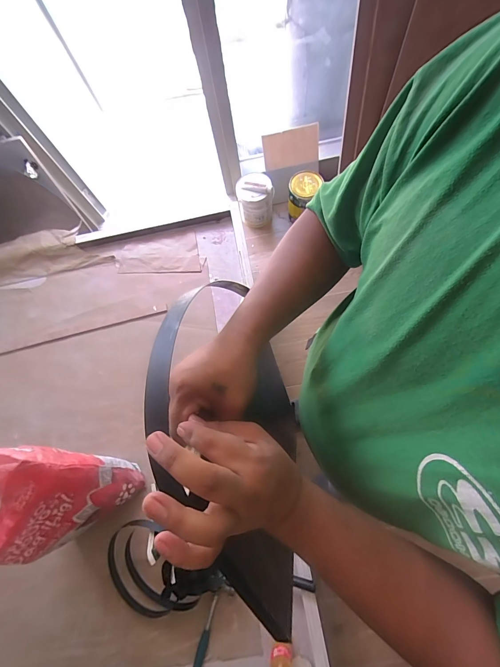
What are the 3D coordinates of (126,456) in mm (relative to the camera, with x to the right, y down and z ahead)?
(-409, 409, 1017)

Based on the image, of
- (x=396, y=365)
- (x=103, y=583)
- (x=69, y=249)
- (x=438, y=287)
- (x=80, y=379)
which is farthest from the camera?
(x=69, y=249)

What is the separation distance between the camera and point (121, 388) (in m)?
1.07

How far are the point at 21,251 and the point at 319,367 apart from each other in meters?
1.35

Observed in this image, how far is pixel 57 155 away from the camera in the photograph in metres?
1.34

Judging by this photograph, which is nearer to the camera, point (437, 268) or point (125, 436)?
point (437, 268)

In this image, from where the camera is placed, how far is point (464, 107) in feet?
0.63

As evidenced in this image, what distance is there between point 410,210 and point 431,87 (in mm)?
89

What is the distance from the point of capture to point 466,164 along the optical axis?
0.19 metres

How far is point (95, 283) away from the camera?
1184mm

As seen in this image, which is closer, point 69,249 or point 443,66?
point 443,66

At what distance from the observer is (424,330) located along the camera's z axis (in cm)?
21.3

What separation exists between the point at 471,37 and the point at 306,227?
0.667ft

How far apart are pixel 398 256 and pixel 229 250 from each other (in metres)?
1.00

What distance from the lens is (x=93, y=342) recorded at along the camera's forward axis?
1106 millimetres

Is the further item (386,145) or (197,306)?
(197,306)

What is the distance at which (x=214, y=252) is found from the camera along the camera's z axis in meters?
1.18

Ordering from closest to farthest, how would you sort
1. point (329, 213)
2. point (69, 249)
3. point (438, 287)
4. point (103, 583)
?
1. point (438, 287)
2. point (329, 213)
3. point (103, 583)
4. point (69, 249)

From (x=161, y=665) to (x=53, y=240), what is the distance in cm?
143.0

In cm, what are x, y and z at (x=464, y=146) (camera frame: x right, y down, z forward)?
(13.6, -11.8, 19.4)

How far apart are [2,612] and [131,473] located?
0.54 metres

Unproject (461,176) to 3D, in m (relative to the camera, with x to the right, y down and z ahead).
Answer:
(0.133, -0.099, 0.192)

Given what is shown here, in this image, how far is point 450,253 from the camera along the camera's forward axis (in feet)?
0.64
